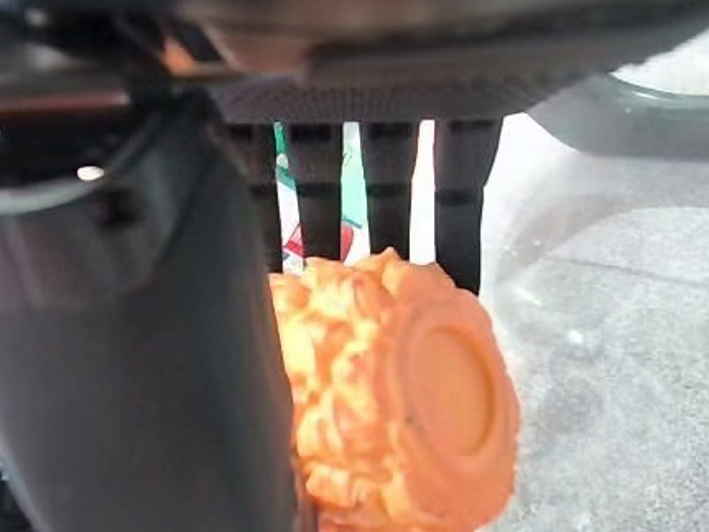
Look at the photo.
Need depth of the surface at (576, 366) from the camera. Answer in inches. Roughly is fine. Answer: Around 24 inches
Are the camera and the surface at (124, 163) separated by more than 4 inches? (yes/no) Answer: No
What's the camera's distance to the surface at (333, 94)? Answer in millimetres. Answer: Around 74 millimetres
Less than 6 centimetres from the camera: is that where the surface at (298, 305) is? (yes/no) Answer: No
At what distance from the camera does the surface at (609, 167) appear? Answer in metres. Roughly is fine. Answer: Around 0.71 metres
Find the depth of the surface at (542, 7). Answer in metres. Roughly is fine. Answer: Around 0.05 metres
